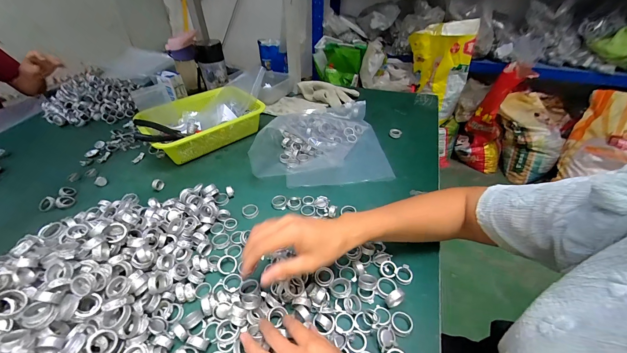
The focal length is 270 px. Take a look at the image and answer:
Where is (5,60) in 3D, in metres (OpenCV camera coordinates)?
(-1.019, -0.385, 0.886)

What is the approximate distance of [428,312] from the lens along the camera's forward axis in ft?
1.162

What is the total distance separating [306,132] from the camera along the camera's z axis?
0.663m

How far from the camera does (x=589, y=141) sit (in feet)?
4.449

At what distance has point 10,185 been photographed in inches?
22.26

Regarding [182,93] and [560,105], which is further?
[560,105]

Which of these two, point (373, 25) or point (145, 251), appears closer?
point (145, 251)

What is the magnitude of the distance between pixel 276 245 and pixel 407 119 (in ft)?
1.865

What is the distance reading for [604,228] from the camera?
0.724 feet

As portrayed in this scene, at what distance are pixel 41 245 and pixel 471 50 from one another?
1664mm

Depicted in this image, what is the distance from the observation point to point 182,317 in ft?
1.136

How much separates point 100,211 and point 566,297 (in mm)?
648

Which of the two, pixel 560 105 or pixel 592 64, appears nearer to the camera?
pixel 592 64

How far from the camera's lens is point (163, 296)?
0.358 m

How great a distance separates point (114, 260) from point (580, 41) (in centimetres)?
214.5

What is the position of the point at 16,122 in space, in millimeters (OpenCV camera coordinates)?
(-807, -148, 729)

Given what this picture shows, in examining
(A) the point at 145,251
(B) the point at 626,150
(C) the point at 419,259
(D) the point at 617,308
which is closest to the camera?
(D) the point at 617,308

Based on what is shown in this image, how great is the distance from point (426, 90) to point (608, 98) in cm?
86.6

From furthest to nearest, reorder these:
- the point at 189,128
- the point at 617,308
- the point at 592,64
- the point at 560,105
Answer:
the point at 560,105 > the point at 592,64 > the point at 189,128 > the point at 617,308

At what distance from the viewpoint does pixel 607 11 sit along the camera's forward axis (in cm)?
134.7

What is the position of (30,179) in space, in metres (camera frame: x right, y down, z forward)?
(-0.613, 0.007, 0.581)

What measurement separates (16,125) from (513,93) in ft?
7.153

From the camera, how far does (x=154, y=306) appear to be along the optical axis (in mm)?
343
